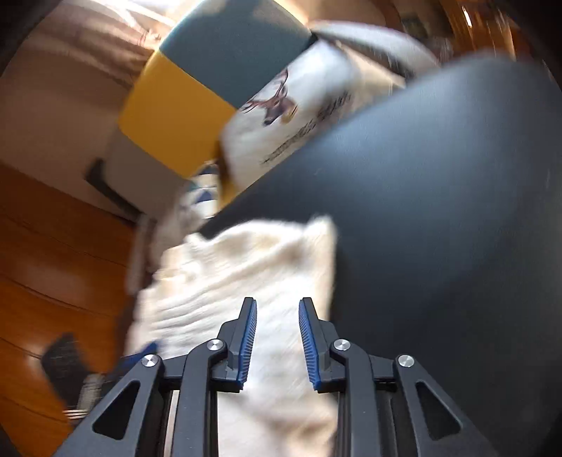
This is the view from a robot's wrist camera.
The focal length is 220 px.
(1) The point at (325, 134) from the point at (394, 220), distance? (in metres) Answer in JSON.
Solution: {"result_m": 0.136}
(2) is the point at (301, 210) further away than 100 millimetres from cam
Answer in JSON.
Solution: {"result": true}
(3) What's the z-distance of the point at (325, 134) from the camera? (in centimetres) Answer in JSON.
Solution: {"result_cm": 21.6}
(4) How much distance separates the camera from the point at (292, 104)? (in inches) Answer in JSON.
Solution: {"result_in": 17.6}
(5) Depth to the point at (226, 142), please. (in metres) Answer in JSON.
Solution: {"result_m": 0.607}
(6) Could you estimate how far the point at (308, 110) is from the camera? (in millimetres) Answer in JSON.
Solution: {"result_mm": 437}
